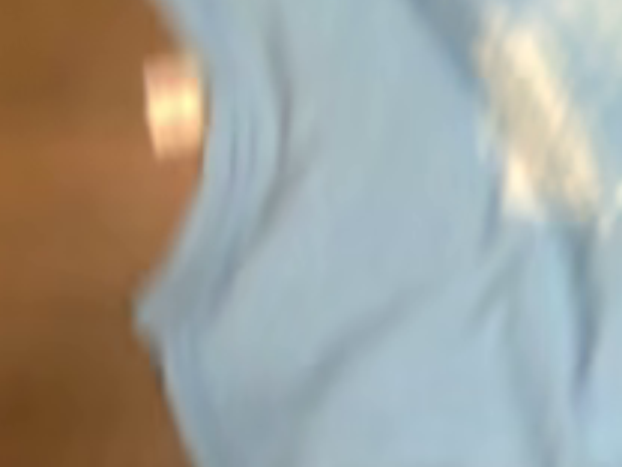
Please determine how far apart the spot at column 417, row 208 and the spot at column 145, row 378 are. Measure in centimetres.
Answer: 14.1
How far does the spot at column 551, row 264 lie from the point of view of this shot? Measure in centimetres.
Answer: 44.7
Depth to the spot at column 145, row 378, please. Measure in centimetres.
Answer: 42.2
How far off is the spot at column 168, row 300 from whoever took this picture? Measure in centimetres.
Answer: 42.6
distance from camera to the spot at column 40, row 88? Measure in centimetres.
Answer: 42.7
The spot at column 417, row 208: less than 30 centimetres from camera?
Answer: No.
